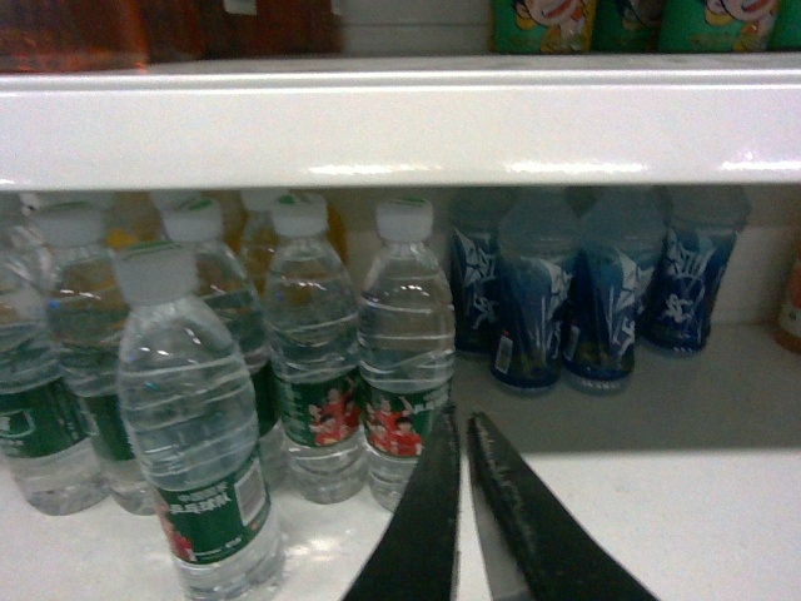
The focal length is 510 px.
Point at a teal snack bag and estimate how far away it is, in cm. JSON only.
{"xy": [527, 25], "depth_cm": 37.6}
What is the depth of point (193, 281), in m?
0.227
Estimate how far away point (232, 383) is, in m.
0.240
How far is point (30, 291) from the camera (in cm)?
30.5
